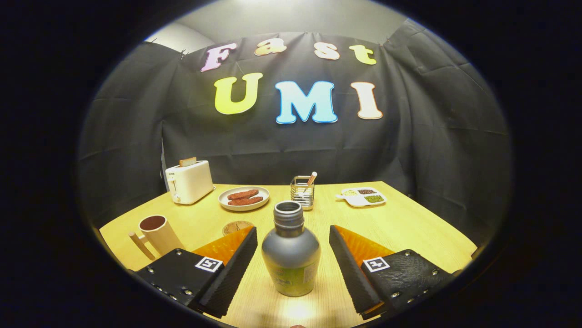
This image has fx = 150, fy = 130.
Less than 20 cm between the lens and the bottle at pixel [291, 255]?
Yes

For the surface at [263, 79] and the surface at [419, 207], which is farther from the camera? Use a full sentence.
Of the surface at [263, 79] and the surface at [419, 207], the one farther from the camera is the surface at [263, 79].

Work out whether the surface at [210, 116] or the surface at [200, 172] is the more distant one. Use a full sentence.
Of the surface at [210, 116] and the surface at [200, 172], the one farther from the camera is the surface at [210, 116].

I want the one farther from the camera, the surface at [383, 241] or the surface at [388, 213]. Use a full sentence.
Between the surface at [383, 241] and the surface at [388, 213], the more distant from the lens is the surface at [388, 213].

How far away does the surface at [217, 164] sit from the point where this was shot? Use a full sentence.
The distance from the camera to the surface at [217, 164] comes out to 81.9 cm.

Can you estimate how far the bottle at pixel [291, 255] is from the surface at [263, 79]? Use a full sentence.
The vector from the surface at [263, 79] to the bottle at pixel [291, 255] has a length of 93.2 cm.

